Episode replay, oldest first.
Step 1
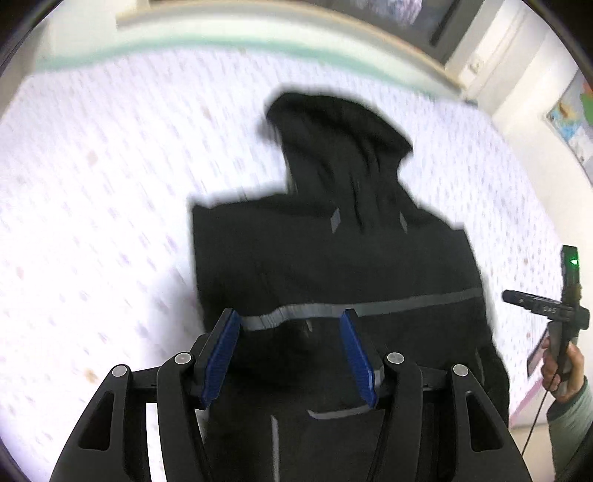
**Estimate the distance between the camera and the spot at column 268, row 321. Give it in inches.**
The camera is 8.3 inches from the spot at column 268, row 321.

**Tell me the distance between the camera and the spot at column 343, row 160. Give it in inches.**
Looks like 12.6 inches.

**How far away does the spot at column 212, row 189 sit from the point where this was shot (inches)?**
The spot at column 212, row 189 sits about 10.9 inches away.

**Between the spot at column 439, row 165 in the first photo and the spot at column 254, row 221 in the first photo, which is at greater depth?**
The spot at column 439, row 165 in the first photo is further away.

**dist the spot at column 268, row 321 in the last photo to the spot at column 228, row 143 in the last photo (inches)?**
Around 10.7 inches, point to point.

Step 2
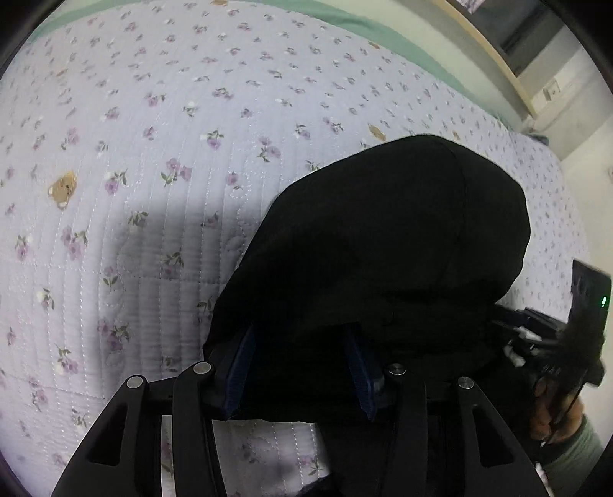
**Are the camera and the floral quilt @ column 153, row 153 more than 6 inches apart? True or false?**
false

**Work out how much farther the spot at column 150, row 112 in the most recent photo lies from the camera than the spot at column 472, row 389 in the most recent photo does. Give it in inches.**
The spot at column 150, row 112 in the most recent photo sits 1.9 inches further back.

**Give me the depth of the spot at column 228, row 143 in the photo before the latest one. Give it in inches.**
12.6 inches.

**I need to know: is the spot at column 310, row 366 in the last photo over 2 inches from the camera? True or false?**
true

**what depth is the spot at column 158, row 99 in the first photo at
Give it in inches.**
I'd say 12.4 inches.

